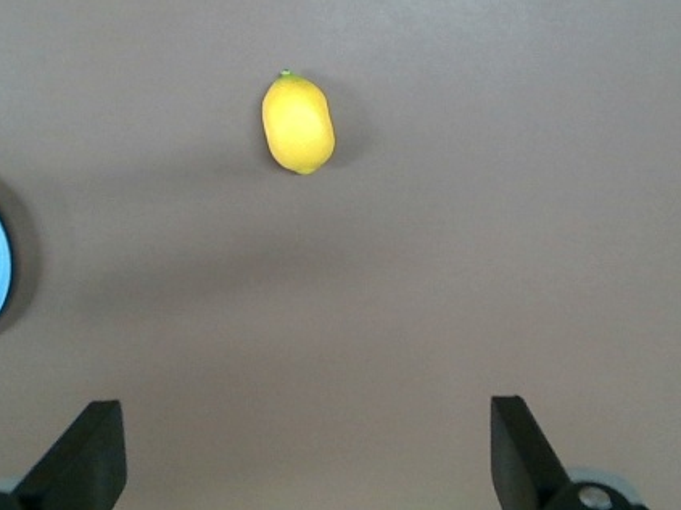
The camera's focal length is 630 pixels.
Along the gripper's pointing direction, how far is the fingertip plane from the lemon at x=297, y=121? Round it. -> 38 centimetres.
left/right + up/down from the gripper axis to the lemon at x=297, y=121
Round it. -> 3 centimetres left, then 7 centimetres up.
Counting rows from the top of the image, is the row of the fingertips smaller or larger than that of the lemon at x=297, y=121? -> Larger.
